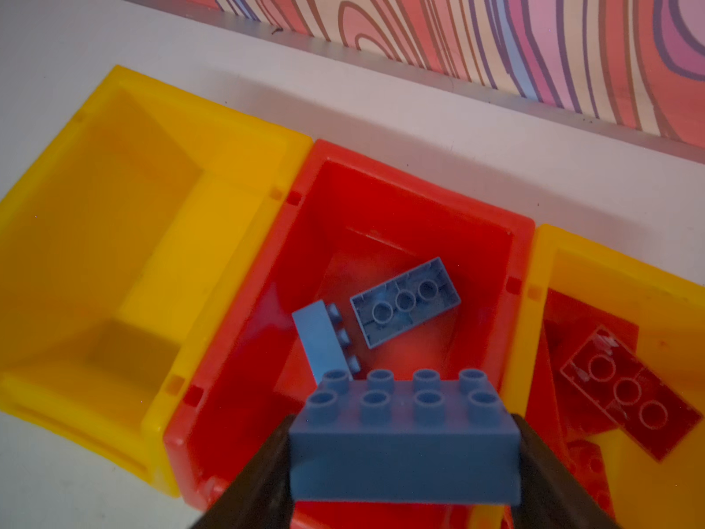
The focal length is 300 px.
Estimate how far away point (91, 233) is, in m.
0.17
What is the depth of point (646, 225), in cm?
23.8
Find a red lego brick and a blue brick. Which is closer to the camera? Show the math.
Red lego brick: pixel (601, 366), depth ≈ 15.6 cm
Blue brick: pixel (419, 439), depth ≈ 7.9 cm
Compare the depths: 7.9 < 15.6
Answer: blue brick
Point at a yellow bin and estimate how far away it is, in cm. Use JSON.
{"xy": [128, 228], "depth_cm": 18.9}
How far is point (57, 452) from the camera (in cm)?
18.1
